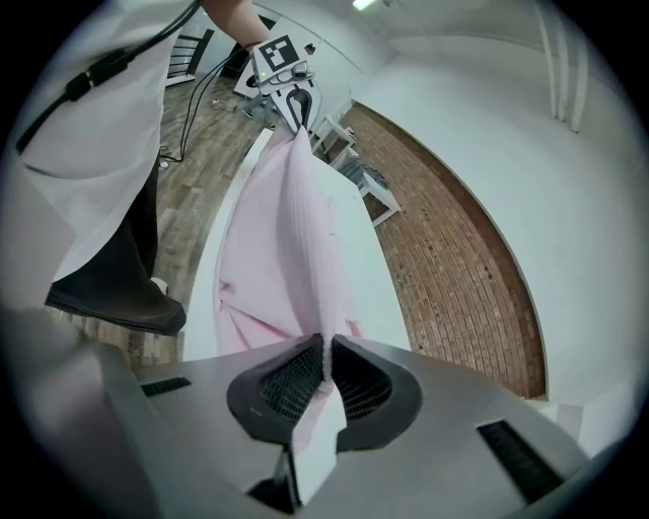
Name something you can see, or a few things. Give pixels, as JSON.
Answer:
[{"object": "cloth", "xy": [289, 244]}]

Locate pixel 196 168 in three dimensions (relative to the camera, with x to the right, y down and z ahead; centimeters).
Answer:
(-119.7, -84.3, 100.8)

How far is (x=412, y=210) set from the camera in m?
1.515

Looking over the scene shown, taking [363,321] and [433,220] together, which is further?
[433,220]

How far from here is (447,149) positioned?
1.224m

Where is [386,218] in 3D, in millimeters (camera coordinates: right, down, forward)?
(726, -526, 1772)

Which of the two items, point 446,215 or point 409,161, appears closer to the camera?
point 446,215

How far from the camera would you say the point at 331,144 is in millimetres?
3037

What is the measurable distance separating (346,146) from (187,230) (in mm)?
2981

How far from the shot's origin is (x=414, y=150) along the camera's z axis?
1.526 metres

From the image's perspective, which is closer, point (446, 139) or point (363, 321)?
point (363, 321)

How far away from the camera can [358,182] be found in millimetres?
1424

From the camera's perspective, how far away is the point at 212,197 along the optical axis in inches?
40.69

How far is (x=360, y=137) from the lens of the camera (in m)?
2.370

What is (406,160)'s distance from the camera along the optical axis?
1610 millimetres

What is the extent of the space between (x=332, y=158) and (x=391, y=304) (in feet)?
11.050

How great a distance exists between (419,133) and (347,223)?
2.133 m

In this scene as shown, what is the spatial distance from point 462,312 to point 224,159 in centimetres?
270.5
